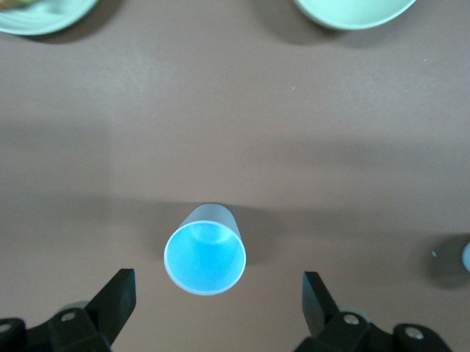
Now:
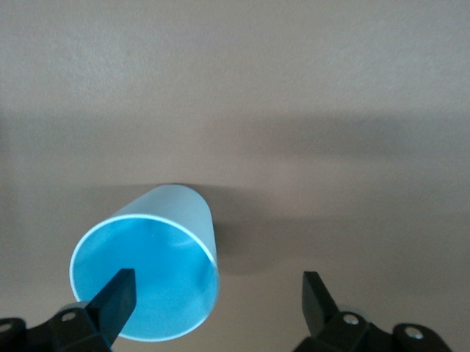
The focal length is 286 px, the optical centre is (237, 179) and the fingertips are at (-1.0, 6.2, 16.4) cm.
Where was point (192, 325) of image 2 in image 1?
[223, 287]
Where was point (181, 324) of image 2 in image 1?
[215, 287]
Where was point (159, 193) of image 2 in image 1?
[207, 209]
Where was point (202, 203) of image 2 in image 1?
[232, 217]
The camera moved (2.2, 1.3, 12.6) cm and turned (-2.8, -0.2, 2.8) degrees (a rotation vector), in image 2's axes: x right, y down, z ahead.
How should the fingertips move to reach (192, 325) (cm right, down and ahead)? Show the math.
Same point in image 1: (223, 287)
Lens distortion: small
Corrected for the turn = (223, 287) rotated by (2.8, 0.2, -2.8) degrees = (229, 272)
Parallax in y = 272 - 325 = -53 px
Pixels from centre = 272 - 179 = 93 px
Depth = (focal length * move down - pixels from centre * move ahead) / parallax = (286 * 1.3 - 93 * 12.6) / (-53) = (371.8 - 1171.8) / (-53) = -800 / (-53) = 15.1 cm
Right of the camera = (x - centre x) * depth / focal length = (192 - 237) * 15.1 / 286 = -2.4 cm
Down from the camera = (y - centre y) * depth / focal length = (325 - 179) * 15.1 / 286 = 7.7 cm
Offset = (right, down, depth) - fingertips = (-2.4, 7.7, 15.1) - (-1.0, 6.2, 16.4) = (-1.4, 1.5, -1.3) cm
Would closing now pinch that exact spot? maybe
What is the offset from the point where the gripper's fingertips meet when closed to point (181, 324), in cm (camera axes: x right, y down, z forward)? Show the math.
Same point in image 1: (215, 287)
Lens distortion: small
Corrected for the turn = (215, 287) rotated by (2.8, 0.2, -2.8) degrees = (221, 272)
Parallax in y = 272 - 324 = -52 px
Pixels from centre = 272 - 179 = 93 px
Depth = (focal length * move down - pixels from centre * move ahead) / parallax = (286 * 1.3 - 93 * 12.6) / (-52) = (371.8 - 1171.8) / (-52) = -800 / (-52) = 15.4 cm
Right of the camera = (x - centre x) * depth / focal length = (181 - 237) * 15.4 / 286 = -3.0 cm
Down from the camera = (y - centre y) * depth / focal length = (324 - 179) * 15.4 / 286 = 7.8 cm
Offset = (right, down, depth) - fingertips = (-3.0, 7.8, 15.4) - (-1.0, 6.2, 16.4) = (-2.0, 1.6, -1.0) cm
Would closing now pinch that exact spot? maybe
